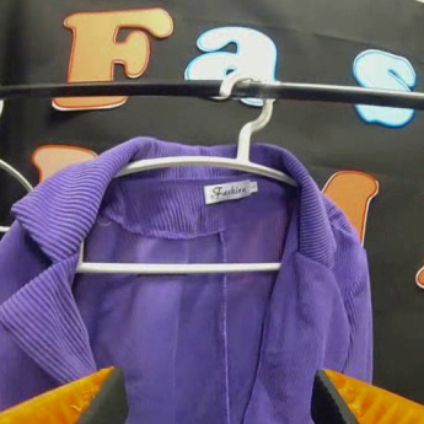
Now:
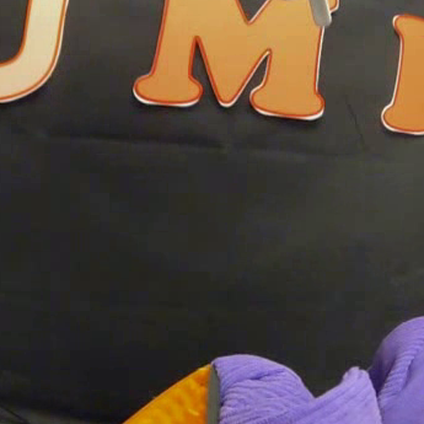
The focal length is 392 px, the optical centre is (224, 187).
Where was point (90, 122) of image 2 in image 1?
hidden
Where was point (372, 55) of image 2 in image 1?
[407, 229]
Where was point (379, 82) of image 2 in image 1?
[413, 252]
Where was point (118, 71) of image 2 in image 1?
hidden
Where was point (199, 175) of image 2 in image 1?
hidden
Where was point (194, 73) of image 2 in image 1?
hidden
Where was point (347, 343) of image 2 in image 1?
out of view
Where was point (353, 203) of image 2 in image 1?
[395, 347]
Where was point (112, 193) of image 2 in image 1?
hidden
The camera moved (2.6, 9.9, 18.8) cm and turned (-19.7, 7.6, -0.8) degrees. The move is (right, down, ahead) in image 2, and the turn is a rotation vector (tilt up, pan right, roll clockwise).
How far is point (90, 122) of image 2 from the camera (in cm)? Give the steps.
In image 1: hidden, so can't triangulate
Depth: about 67.4 cm
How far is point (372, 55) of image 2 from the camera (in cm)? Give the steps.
In image 1: (407, 229)
Lens distortion: too large to triangulate
Depth: about 68.9 cm
